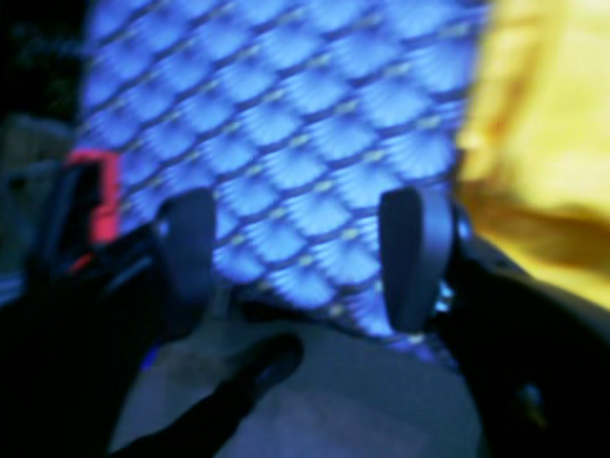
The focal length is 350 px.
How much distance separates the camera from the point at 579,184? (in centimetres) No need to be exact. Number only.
14
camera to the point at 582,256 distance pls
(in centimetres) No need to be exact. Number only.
14
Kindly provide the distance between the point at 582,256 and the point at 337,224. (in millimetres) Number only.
105
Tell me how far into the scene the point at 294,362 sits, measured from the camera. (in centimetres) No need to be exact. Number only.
103
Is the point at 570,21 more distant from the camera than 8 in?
no
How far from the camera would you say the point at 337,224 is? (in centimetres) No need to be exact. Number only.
18
